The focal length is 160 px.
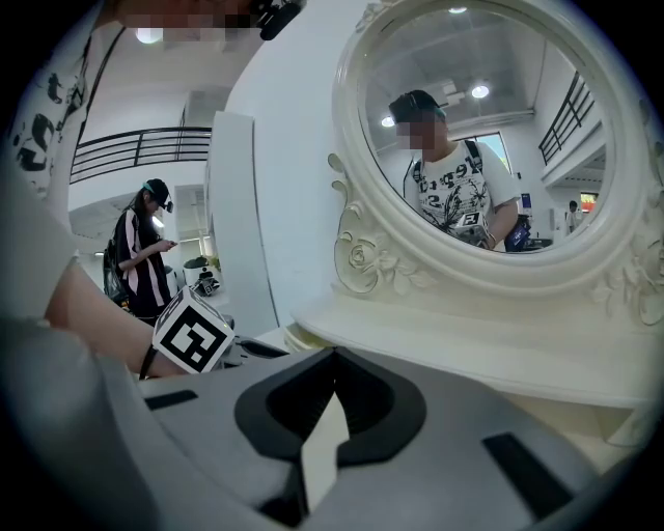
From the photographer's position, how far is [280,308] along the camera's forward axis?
0.873 meters

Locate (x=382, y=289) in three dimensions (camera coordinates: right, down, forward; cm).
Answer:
(9.2, 4.5, 29.2)

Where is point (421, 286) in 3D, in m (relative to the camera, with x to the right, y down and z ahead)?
(0.144, 0.033, 0.238)

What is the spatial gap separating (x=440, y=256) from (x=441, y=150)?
0.565 feet

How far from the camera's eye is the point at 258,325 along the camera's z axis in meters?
0.897

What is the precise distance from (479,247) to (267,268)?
953mm

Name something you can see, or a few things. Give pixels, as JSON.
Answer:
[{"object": "person", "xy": [146, 248]}]

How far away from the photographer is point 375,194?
0.817 feet

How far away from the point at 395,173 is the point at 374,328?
26.5 cm

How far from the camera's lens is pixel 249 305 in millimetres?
853

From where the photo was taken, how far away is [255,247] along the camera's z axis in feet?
2.837

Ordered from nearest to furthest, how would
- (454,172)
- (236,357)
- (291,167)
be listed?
(236,357) < (454,172) < (291,167)

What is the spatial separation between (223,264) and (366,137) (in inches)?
33.81

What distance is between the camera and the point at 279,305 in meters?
0.870

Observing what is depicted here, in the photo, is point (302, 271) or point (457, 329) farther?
point (302, 271)

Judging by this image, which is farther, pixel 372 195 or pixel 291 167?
pixel 291 167

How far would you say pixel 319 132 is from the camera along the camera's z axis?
0.375 metres

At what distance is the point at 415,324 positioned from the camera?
0.226 metres
